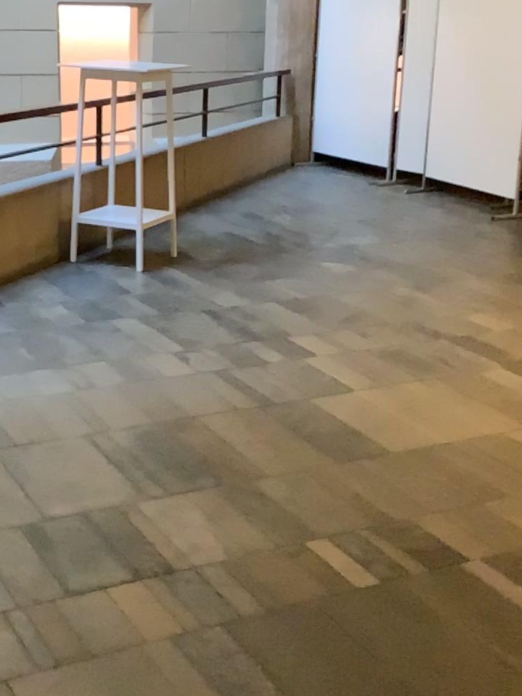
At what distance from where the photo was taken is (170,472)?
3.96 metres

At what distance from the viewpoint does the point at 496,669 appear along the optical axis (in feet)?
9.53

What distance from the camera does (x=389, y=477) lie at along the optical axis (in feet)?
13.1

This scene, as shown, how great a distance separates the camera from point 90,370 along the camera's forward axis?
15.9ft

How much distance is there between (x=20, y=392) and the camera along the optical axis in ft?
15.0

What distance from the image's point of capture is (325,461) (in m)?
4.12

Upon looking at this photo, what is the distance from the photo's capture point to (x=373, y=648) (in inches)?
117

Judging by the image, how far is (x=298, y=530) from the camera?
11.8 feet

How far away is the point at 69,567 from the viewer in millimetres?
3284
